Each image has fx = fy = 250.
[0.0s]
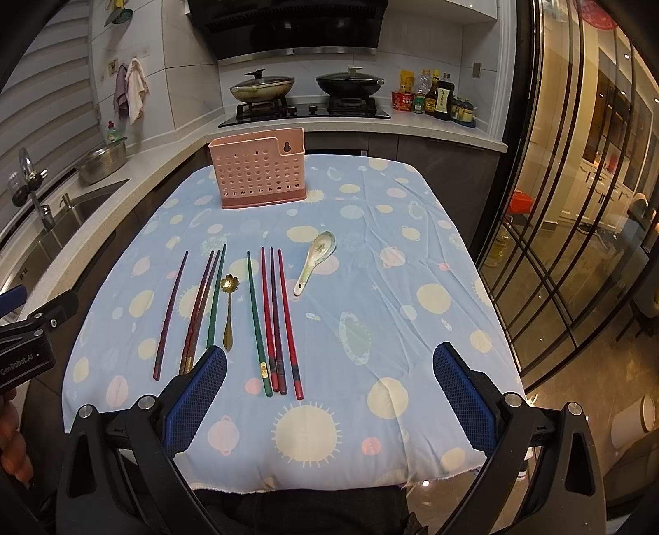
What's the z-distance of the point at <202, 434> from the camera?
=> The z-distance from the camera to the point at <202, 434> is 8.1 inches.
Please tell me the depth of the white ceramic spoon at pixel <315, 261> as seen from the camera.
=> From the viewpoint of this photo, the white ceramic spoon at pixel <315, 261> is 15.2 inches away.
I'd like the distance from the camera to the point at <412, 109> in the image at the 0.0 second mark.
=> The point at <412, 109> in the image at the 0.0 second mark has a depth from the camera of 43.8 inches.
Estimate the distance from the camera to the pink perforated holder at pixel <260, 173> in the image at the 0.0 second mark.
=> The pink perforated holder at pixel <260, 173> in the image at the 0.0 second mark appears at a camera distance of 18.0 inches.
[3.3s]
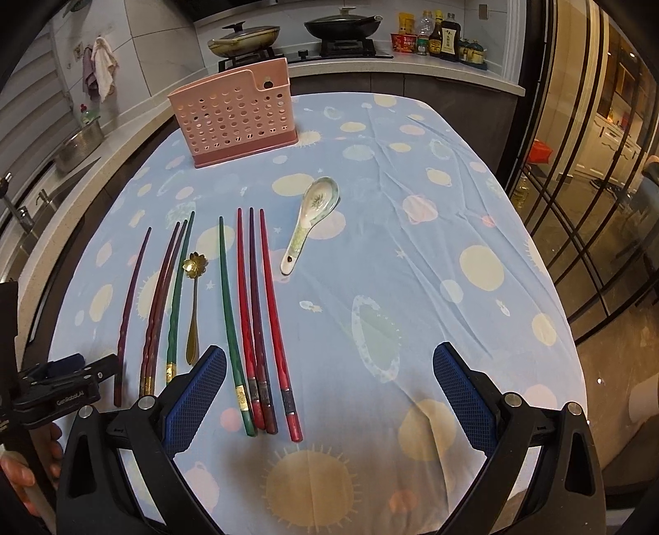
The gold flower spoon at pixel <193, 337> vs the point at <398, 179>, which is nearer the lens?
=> Of the two, the gold flower spoon at pixel <193, 337> and the point at <398, 179>, the one nearest the camera is the gold flower spoon at pixel <193, 337>.
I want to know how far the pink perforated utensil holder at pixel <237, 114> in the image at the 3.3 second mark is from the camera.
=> From the lens, the pink perforated utensil holder at pixel <237, 114> in the image at the 3.3 second mark is about 12.0 inches away.
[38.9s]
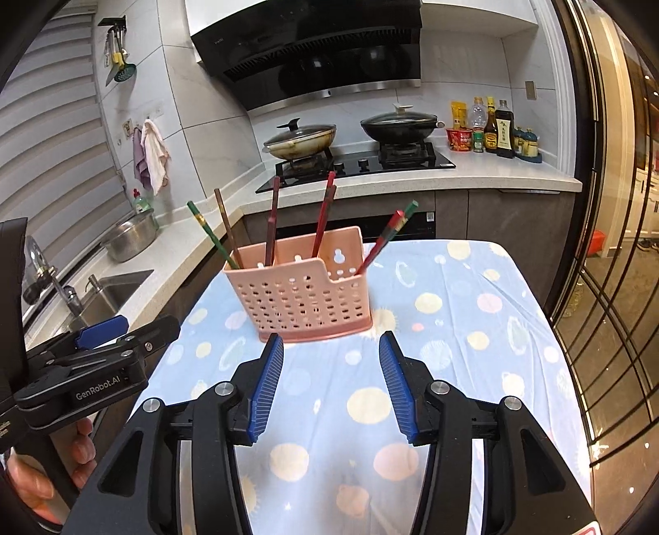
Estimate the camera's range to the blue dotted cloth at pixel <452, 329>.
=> The camera's distance to the blue dotted cloth at pixel <452, 329> comes out to 13.5 inches.
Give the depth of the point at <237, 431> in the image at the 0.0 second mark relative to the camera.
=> The camera sees the point at <237, 431> in the image at the 0.0 second mark at a depth of 8.4 inches.
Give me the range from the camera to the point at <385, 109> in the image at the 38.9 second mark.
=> From where the picture was taken, the point at <385, 109> in the image at the 38.9 second mark is about 41.6 inches away.
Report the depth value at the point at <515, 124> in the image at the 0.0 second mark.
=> From where the picture was taken, the point at <515, 124> in the image at the 0.0 second mark is about 30.4 inches away.
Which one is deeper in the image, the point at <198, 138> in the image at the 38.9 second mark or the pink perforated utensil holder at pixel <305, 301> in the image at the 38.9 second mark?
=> Comparing how far the pink perforated utensil holder at pixel <305, 301> in the image at the 38.9 second mark and the point at <198, 138> in the image at the 38.9 second mark are from the camera, the farther is the point at <198, 138> in the image at the 38.9 second mark.
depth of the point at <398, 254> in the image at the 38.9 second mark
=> Along the camera's viewing axis, the point at <398, 254> in the image at the 38.9 second mark is 19.6 inches out.
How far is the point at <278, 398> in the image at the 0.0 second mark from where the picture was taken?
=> From the lens, the point at <278, 398> in the image at the 0.0 second mark is about 9.6 inches away.
